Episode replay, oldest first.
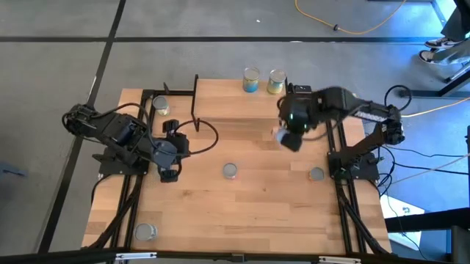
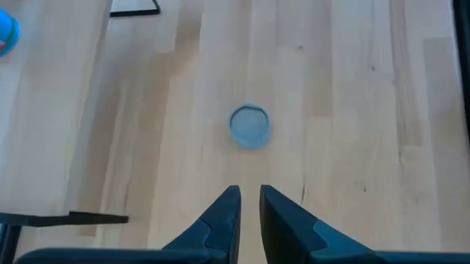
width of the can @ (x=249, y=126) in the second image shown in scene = 6 cm.
